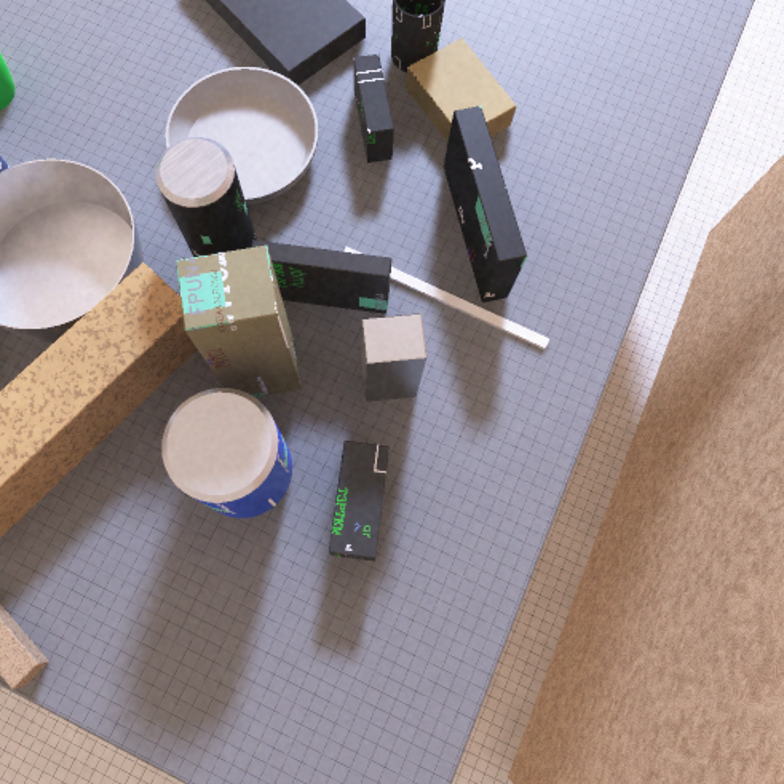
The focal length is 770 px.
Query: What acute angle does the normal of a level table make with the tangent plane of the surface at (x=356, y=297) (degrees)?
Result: 0°.
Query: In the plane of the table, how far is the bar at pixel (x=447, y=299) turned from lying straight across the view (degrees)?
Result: 26°.
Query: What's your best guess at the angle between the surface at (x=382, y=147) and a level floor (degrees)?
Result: 90°.
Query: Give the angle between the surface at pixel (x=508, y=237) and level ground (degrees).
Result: 0°.
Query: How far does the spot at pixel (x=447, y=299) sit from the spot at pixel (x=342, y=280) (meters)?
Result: 0.101 m.
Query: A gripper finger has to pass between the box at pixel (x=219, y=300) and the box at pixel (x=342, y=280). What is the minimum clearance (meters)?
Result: 0.030 m.
